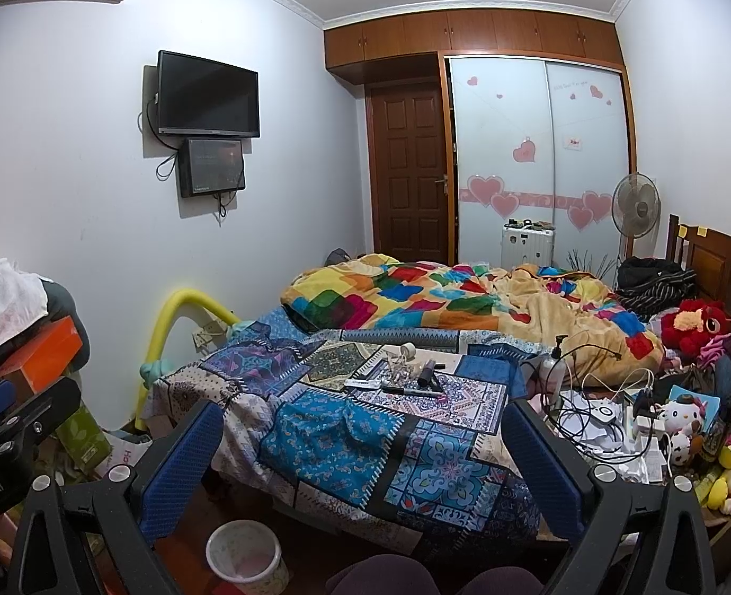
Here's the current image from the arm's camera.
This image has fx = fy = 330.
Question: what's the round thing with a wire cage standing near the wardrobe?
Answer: that's an electric fan.

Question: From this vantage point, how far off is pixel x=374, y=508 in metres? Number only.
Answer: 0.47

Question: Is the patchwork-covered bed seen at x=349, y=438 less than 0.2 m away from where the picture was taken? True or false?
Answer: False.

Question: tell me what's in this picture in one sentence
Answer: it's a cluttered bedroom with colourful bedding, screens on the wall, a wardrobe with sliding doors, and two gripper-like arms in the foreground.

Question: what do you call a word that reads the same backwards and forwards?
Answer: it's called a palindrome.

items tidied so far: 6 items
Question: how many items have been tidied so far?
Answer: 6 items have been tidied so far.

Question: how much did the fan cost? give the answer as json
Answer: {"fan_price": null, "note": "can't tell from the photo"}

